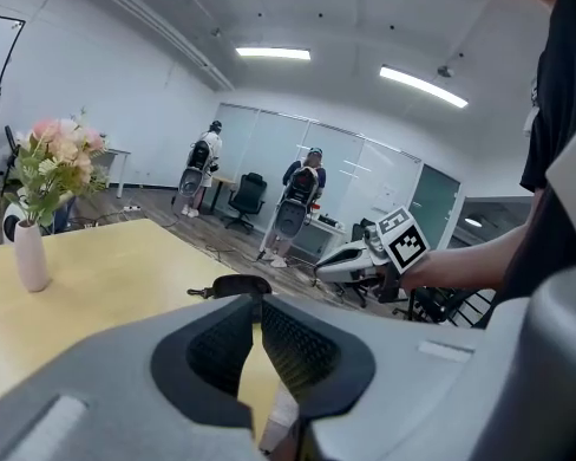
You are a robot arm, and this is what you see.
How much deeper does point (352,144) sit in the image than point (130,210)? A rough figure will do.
approx. 4 feet
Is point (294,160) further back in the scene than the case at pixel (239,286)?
yes
